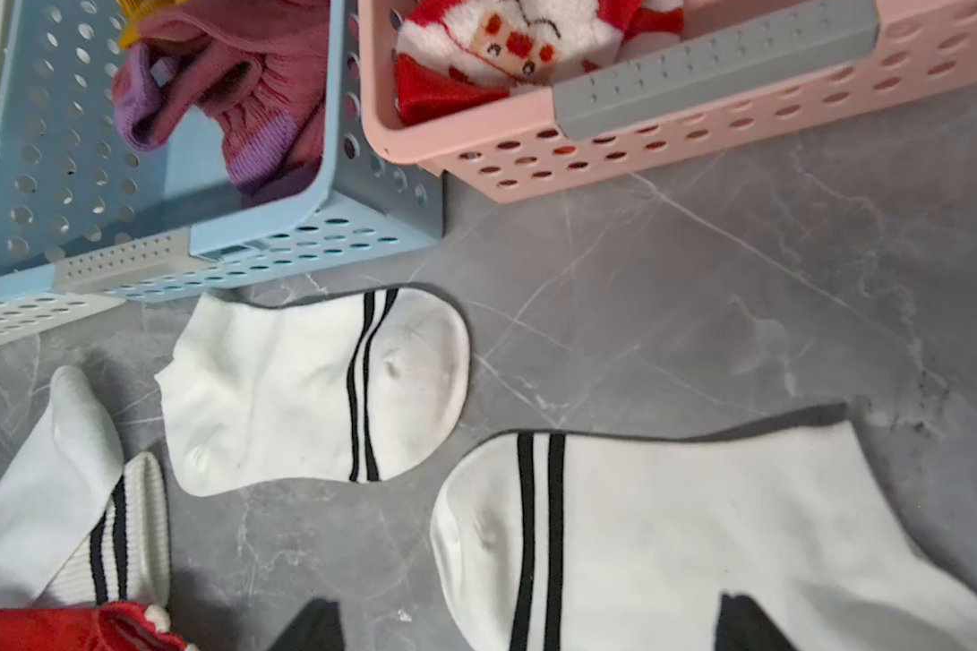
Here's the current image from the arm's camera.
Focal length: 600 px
Prompt: If a pan meant to centre the white sock located at (665, 526) went the wrong way, which edge of the view would the white sock located at (665, 526) drift toward, left or right?
Response: right

Prompt: Looking at a transparency of this image from its reverse side, is the white sock located at (665, 526) to the right or left?
Response: left

